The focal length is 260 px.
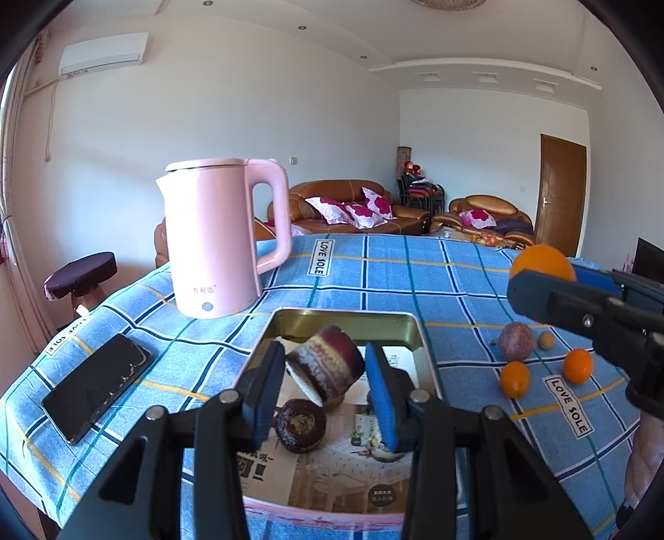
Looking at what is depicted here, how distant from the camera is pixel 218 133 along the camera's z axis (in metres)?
1.897

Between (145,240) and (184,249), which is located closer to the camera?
(184,249)

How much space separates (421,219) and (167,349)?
11.324ft

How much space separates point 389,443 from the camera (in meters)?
0.068

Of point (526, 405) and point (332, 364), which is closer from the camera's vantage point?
point (332, 364)

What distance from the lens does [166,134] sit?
1559 mm

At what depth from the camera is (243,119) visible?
2.027 metres

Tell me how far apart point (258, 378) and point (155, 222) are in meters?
2.249

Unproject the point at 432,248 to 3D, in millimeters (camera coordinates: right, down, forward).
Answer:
(209, -69, 459)

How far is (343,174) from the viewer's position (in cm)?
324.6

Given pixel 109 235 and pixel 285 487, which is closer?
pixel 285 487

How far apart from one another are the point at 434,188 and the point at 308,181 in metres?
2.150

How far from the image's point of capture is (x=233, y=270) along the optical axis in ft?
1.091

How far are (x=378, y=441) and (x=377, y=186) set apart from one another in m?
3.658

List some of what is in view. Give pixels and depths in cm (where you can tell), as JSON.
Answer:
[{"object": "dark red fruit", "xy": [326, 368], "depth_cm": 11.1}, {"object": "purple fruit", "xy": [517, 341], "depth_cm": 21.5}, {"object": "tin", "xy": [345, 318], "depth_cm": 26.6}, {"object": "worktop", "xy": [415, 270], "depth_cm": 42.1}, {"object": "phone", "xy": [98, 386]}, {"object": "pink kettle", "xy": [224, 241], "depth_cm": 31.4}]

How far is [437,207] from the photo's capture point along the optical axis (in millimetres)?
3769

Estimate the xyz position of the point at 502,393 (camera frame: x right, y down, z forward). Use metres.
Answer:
(0.180, 0.110, 0.192)

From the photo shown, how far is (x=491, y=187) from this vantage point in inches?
128.67
